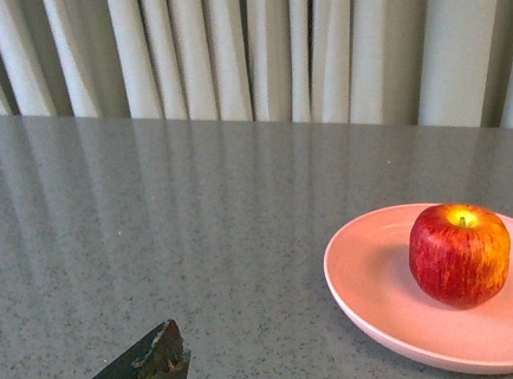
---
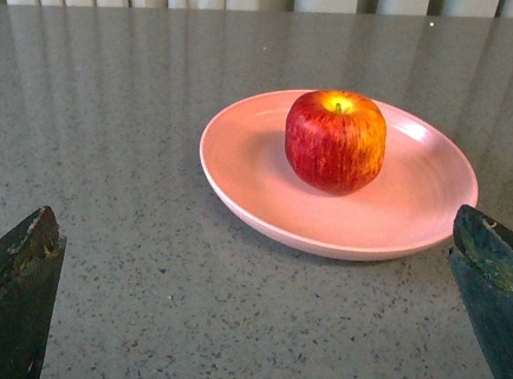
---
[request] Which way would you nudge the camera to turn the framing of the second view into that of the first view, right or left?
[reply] Left.
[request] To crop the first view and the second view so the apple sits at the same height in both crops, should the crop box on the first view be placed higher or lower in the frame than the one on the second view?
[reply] Lower.
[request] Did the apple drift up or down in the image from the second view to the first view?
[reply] Down.
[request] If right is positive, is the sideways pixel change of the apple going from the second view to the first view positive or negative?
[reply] Positive.
